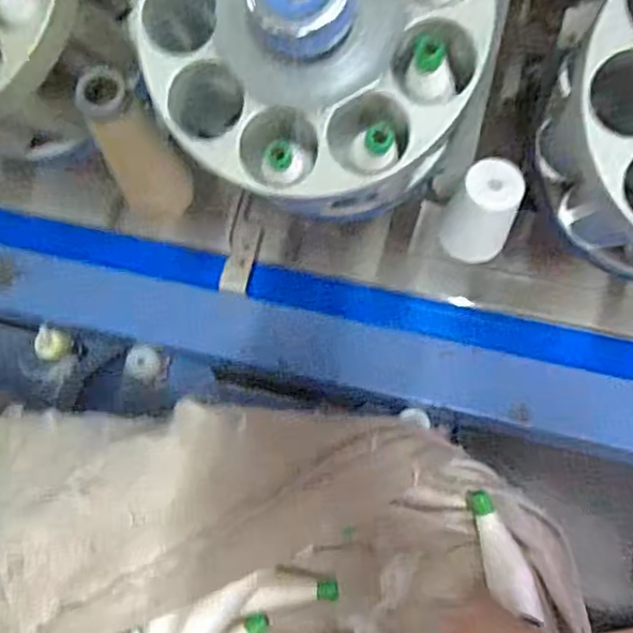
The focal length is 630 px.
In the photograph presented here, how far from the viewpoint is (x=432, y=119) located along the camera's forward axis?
1.440 feet

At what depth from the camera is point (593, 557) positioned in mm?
1051

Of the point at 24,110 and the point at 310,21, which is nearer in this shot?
the point at 310,21

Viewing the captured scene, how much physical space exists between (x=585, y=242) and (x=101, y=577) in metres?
0.479

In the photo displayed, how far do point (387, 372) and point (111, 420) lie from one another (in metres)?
0.468

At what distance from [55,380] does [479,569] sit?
76.5 centimetres

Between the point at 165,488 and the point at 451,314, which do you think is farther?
the point at 451,314

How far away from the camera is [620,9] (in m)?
0.404

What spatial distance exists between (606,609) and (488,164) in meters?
0.865

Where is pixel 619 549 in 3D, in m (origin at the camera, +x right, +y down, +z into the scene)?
(0.518, 0.399, 1.070)

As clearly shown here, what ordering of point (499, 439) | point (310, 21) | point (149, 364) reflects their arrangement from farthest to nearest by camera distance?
1. point (499, 439)
2. point (149, 364)
3. point (310, 21)

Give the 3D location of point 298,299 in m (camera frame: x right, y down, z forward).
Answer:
(-0.030, -0.028, 1.017)

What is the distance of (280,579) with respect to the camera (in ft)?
1.833

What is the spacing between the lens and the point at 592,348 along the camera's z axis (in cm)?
100.1

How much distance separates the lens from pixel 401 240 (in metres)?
1.006

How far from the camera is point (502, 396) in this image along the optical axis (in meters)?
0.899

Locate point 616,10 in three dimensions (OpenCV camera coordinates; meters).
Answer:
(0.191, -0.196, 0.405)

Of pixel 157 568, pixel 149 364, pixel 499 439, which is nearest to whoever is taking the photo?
pixel 157 568

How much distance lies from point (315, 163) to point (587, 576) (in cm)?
91.9

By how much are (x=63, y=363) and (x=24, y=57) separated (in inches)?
26.20

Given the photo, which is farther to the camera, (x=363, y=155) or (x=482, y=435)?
(x=482, y=435)

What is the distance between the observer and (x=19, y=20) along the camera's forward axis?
465 millimetres

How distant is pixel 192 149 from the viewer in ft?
1.495
